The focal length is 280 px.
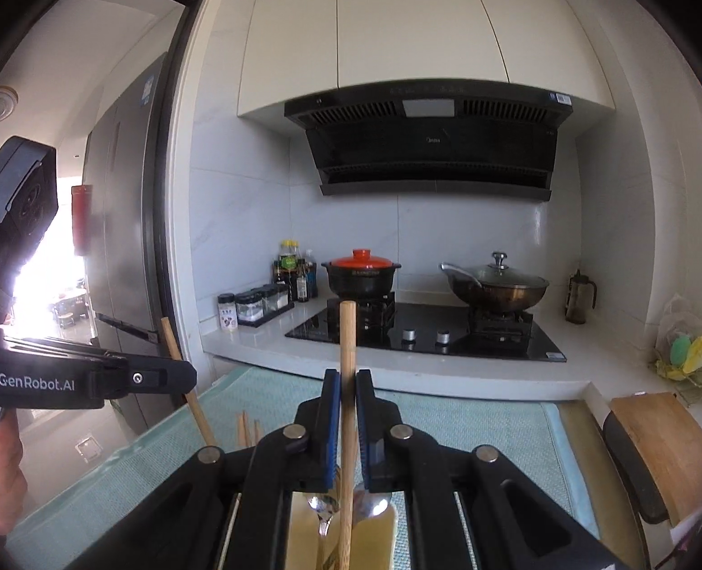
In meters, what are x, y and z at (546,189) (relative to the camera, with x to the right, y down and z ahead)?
(0.698, -0.353, 0.768)

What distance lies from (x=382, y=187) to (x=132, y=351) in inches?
46.85

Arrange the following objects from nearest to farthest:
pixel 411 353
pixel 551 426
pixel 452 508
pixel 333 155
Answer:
pixel 452 508 → pixel 551 426 → pixel 411 353 → pixel 333 155

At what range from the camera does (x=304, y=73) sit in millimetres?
686

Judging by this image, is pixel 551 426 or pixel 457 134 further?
pixel 457 134

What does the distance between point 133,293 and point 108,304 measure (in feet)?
1.165

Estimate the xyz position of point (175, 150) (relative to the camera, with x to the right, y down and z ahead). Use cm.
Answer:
(-47.1, -37.7, 57.7)

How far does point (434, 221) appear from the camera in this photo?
1.021 m

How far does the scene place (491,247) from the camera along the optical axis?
96.4 centimetres

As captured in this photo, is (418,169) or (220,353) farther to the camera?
(418,169)

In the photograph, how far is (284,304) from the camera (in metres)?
0.991

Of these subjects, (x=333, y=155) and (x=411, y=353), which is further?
(x=333, y=155)

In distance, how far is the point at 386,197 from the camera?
1.062m

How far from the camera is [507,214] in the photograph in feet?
3.022

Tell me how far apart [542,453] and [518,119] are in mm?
899

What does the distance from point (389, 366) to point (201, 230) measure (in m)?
0.636

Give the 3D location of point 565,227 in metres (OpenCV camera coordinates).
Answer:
(0.846, -0.243, 0.839)

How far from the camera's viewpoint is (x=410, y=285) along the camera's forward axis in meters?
1.095

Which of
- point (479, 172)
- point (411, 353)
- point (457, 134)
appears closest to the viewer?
point (411, 353)

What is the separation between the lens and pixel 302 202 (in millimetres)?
1173

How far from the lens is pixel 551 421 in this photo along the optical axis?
38.4 centimetres

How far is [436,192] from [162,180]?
884 millimetres

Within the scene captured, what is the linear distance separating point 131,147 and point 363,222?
3.180 ft
